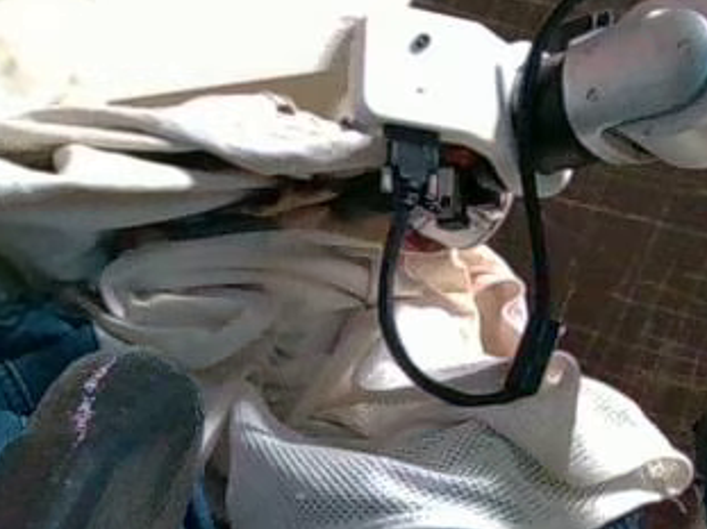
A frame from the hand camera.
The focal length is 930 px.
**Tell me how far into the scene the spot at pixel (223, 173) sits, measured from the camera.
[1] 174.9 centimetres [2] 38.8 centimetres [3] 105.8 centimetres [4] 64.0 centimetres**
2

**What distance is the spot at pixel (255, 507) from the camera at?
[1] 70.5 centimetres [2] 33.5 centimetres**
2

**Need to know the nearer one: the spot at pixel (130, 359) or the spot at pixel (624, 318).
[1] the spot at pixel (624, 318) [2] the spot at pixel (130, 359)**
2

